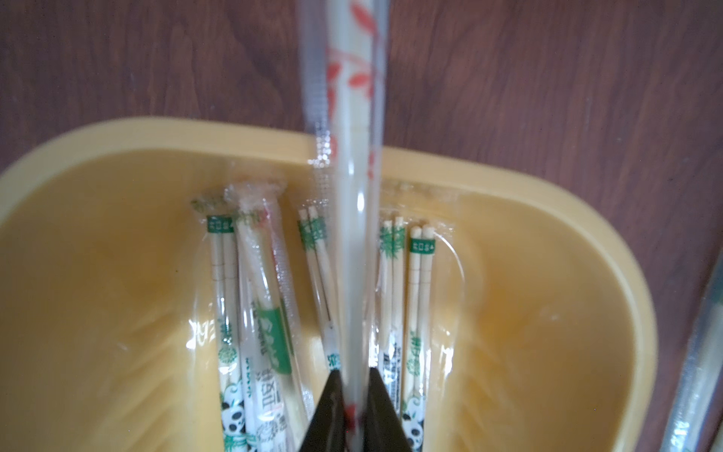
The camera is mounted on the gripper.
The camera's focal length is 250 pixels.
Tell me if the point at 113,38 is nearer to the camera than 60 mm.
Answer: No
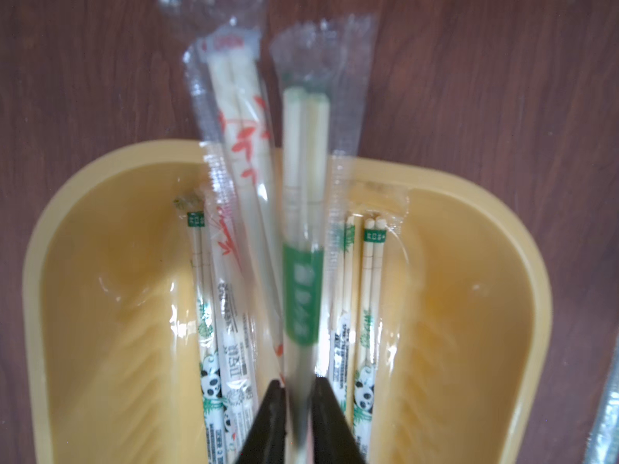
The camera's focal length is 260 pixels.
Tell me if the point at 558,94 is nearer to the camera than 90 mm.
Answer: No
